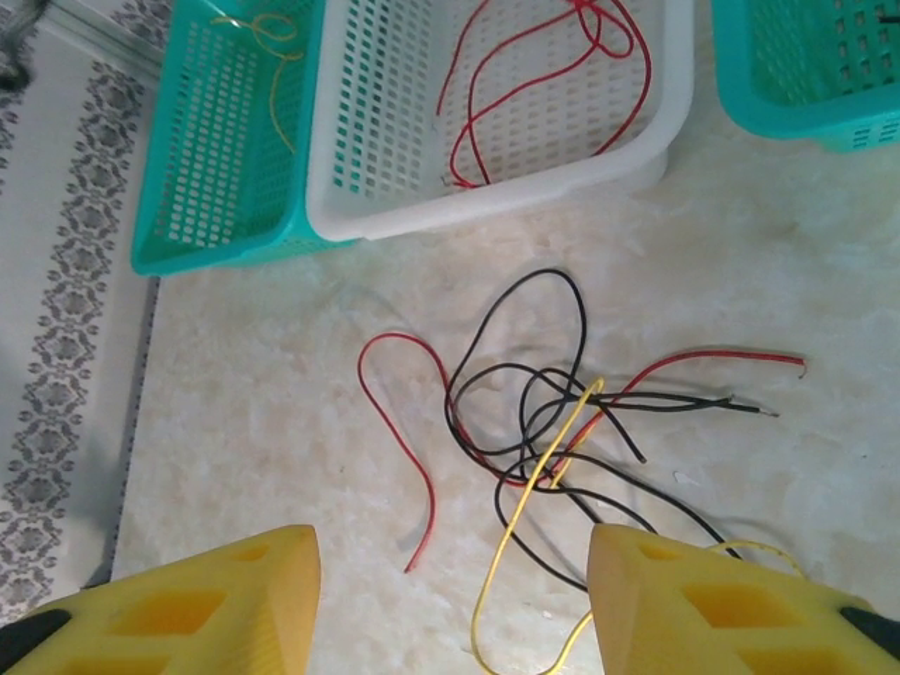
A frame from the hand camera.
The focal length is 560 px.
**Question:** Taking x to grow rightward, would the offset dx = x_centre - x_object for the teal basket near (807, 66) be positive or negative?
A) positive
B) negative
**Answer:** B

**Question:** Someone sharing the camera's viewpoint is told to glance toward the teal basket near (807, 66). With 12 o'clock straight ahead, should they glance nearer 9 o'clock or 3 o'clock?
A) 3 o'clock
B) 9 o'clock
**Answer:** A

